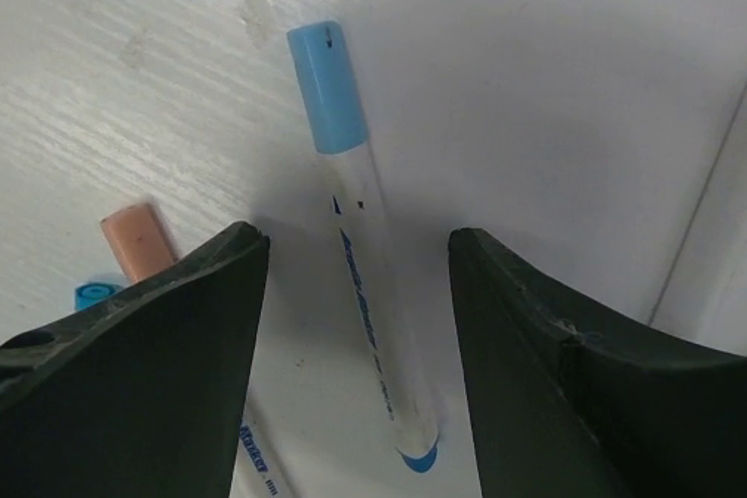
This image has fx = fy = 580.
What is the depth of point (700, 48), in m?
0.140
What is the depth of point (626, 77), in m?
0.142
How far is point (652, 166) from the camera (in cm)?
14.8
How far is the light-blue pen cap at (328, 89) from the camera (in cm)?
13.4
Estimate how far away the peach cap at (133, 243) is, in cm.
14.3
